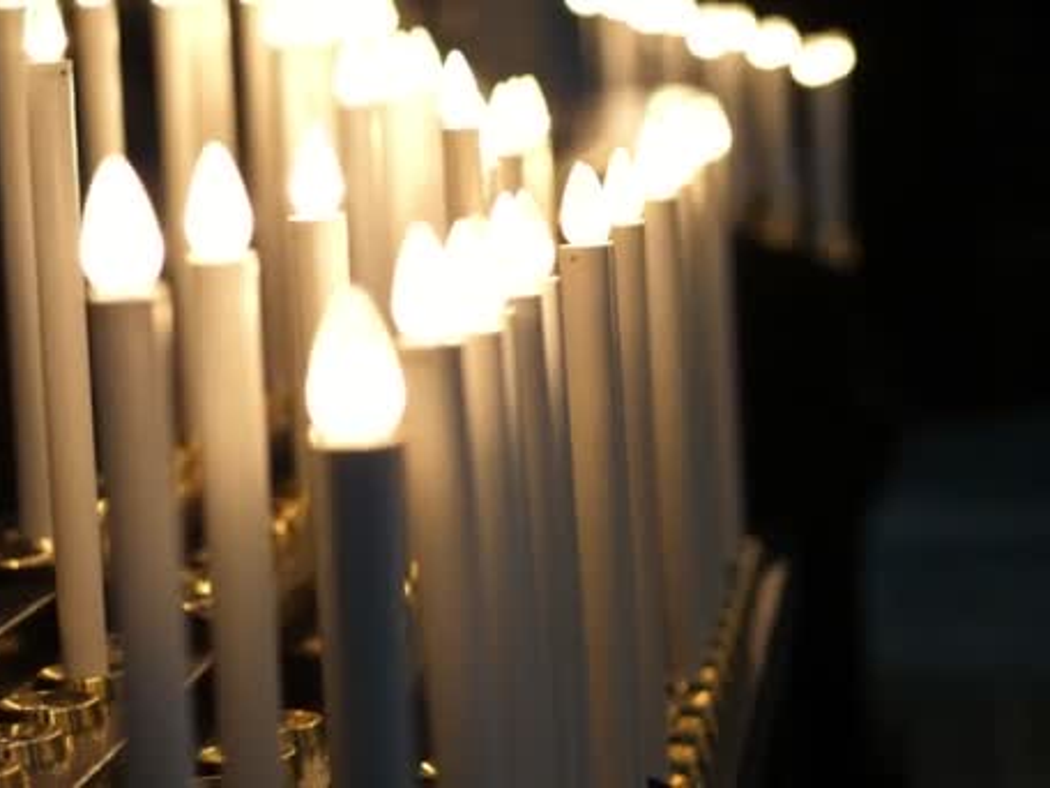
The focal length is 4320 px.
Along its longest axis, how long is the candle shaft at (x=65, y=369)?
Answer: At full length, the candle shaft at (x=65, y=369) measures close to 20 centimetres.
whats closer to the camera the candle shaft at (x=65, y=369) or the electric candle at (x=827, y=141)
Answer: Between the candle shaft at (x=65, y=369) and the electric candle at (x=827, y=141), the lens is nearest to the candle shaft.
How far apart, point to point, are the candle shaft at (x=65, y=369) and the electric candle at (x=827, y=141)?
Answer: The vector from the candle shaft at (x=65, y=369) to the electric candle at (x=827, y=141) has a length of 146 centimetres.
